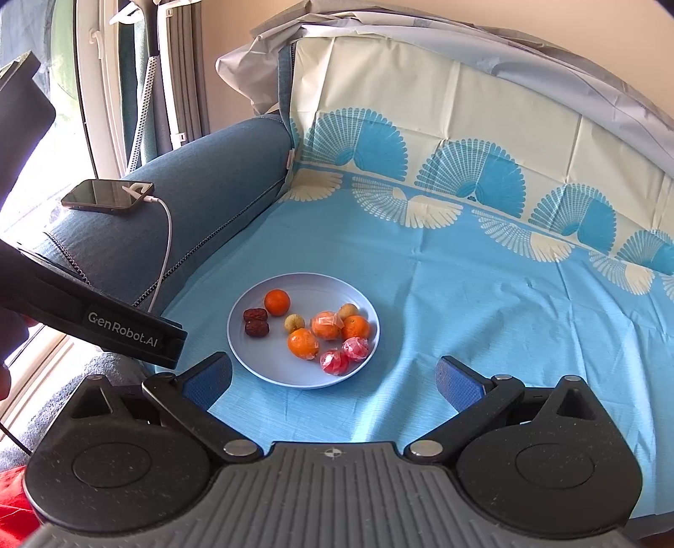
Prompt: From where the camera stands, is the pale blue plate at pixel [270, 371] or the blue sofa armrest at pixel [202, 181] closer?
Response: the pale blue plate

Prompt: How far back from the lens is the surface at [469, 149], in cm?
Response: 62.5 centimetres

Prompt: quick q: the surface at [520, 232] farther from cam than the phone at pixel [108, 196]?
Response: yes

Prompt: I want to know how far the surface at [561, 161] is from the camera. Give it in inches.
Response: 21.9 inches

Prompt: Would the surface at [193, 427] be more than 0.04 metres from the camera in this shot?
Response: yes

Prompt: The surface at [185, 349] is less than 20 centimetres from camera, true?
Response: no

